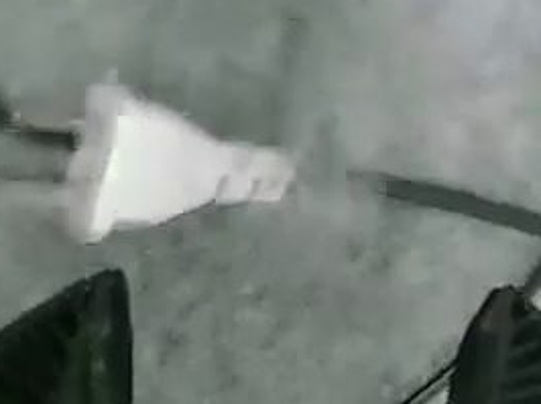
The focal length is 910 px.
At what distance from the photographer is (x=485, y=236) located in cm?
22.9

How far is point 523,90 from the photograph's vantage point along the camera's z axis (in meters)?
0.214

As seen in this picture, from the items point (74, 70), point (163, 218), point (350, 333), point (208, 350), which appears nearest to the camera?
point (74, 70)

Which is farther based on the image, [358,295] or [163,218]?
[358,295]

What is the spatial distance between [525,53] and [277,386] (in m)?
0.094

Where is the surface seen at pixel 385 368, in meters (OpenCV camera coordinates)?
(0.028, 0.041, 0.231)

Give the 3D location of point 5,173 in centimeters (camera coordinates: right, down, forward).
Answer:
(-4.5, -0.5, 15.2)

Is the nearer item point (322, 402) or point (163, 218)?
point (163, 218)

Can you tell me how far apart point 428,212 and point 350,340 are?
3.5 cm

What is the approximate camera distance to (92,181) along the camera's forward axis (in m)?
0.159

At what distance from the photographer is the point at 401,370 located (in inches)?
9.24

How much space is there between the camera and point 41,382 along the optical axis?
0.338 feet

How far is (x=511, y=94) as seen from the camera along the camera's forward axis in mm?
212

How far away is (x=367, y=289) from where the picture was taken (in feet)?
0.704

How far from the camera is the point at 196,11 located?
0.517 feet

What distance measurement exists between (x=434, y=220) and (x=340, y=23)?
0.061m

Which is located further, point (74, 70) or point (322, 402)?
point (322, 402)

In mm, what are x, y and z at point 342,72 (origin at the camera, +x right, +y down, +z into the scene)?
(14, -26, 182)

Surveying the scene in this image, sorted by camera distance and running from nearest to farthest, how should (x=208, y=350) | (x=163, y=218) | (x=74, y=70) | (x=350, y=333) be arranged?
(x=74, y=70), (x=163, y=218), (x=208, y=350), (x=350, y=333)

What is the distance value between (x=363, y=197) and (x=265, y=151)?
0.102 ft

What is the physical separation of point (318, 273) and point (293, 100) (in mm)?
44

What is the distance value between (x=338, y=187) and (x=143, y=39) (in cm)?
6.0

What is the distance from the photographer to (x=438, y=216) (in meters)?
0.217
